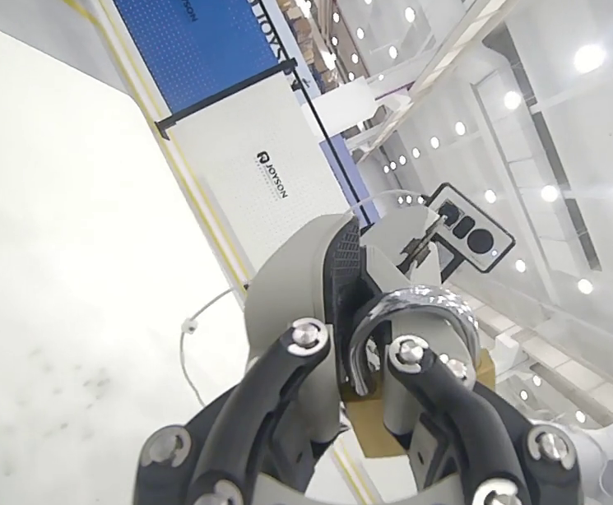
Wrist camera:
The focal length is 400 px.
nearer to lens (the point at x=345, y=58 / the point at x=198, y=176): the point at x=198, y=176
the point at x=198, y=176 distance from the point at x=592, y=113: 4.9 meters
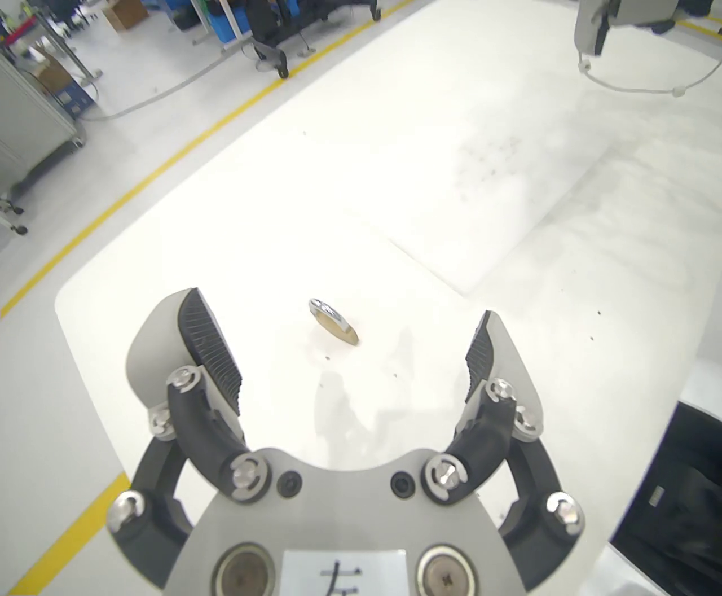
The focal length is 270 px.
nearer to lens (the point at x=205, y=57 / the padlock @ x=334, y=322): the padlock @ x=334, y=322
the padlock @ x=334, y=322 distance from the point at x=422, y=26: 0.6 meters
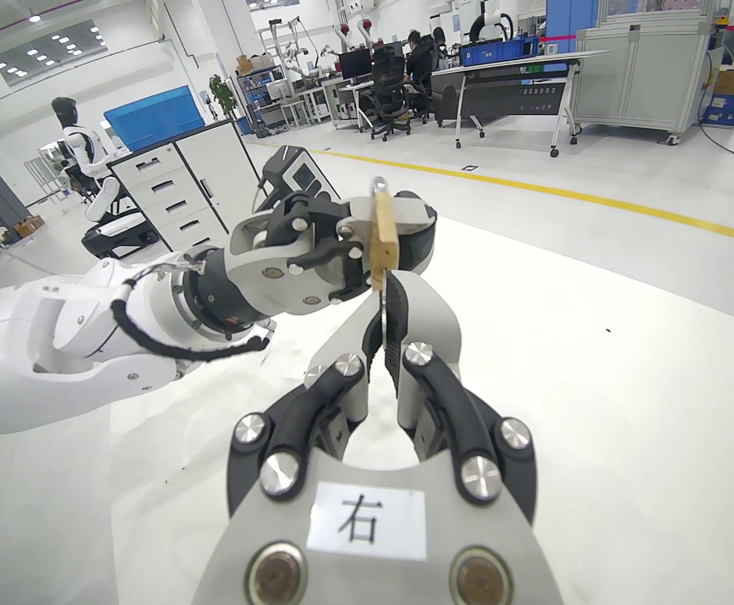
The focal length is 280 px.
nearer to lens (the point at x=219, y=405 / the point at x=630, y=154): the point at x=219, y=405
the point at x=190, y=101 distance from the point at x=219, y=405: 1.8 meters
